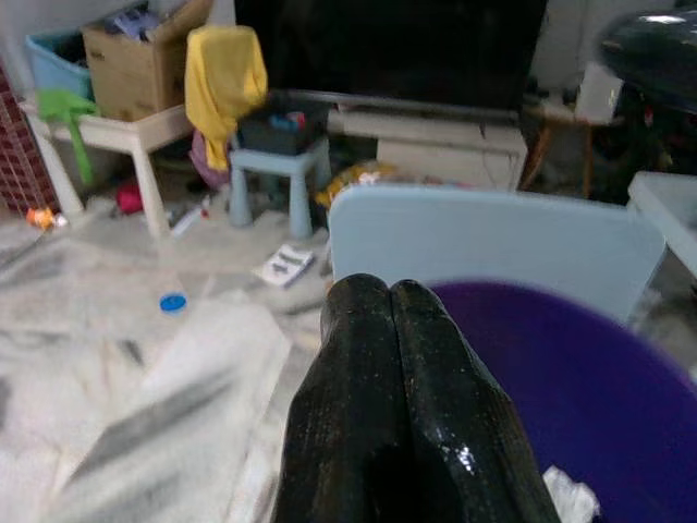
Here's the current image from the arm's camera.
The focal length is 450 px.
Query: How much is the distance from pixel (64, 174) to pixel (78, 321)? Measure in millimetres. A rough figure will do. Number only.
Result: 636
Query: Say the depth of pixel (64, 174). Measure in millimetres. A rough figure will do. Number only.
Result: 1529
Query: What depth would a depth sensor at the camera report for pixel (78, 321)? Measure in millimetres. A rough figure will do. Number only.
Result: 1180
